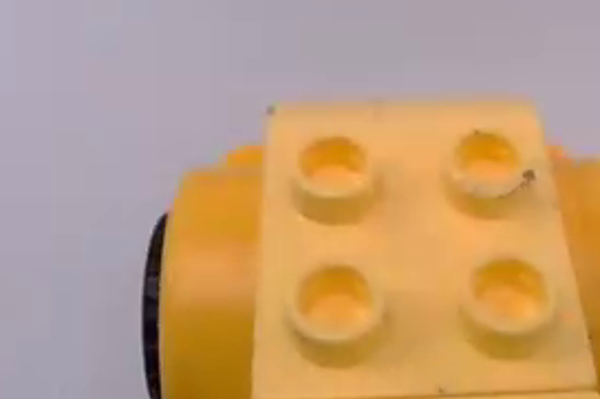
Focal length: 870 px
### What gripper opening do I need for the block at (x=415, y=276)?
a: 0.061 m
b: 0.030 m
c: 0.127 m
d: 0.014 m
b

### Tell me the distance between the camera and the block at (x=415, y=276).
a: 0.082 m
b: 0.147 m
c: 0.262 m
a

